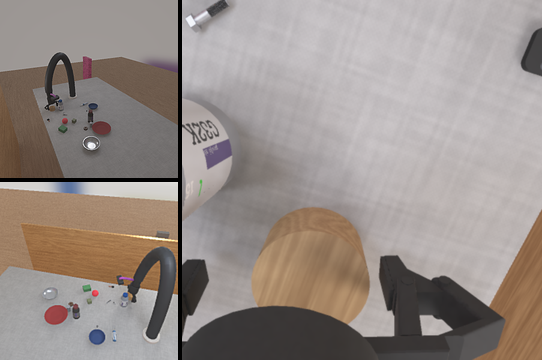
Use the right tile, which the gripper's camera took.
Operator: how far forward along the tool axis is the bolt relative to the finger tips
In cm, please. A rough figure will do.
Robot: 3
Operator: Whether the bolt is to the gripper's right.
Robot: No
